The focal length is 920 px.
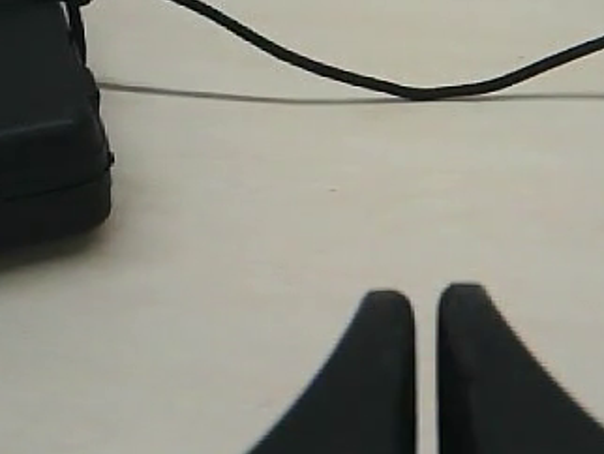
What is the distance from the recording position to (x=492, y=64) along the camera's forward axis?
56.3cm

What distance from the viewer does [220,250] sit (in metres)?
0.424

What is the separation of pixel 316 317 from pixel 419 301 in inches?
1.78

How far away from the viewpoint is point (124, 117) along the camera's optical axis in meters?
0.510

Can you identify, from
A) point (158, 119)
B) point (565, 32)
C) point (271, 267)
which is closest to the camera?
point (271, 267)

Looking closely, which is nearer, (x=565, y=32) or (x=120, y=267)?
(x=120, y=267)

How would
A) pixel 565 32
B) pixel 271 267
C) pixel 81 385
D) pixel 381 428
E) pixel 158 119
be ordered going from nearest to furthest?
pixel 381 428, pixel 81 385, pixel 271 267, pixel 158 119, pixel 565 32

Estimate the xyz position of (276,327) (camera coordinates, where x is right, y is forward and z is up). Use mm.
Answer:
(-10, 386, -41)

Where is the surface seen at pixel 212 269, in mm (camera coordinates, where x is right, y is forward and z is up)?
(-39, 413, -18)

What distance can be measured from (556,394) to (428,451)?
0.265 m

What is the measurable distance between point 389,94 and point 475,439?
1.517 ft

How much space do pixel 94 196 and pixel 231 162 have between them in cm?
8.6

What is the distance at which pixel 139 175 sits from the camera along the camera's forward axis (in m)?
0.468

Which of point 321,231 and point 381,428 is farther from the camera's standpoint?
point 321,231

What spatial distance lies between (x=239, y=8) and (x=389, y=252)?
0.266 metres

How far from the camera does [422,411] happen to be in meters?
0.355

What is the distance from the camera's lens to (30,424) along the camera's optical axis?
350mm

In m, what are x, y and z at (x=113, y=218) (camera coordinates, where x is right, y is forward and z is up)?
(-0.087, 0.442, 0.005)

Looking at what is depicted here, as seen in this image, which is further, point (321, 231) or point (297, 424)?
point (321, 231)

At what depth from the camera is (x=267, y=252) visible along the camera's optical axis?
0.422 meters

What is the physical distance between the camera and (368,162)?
47.8 cm

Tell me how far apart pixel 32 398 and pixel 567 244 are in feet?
0.780

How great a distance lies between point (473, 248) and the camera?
1.391ft
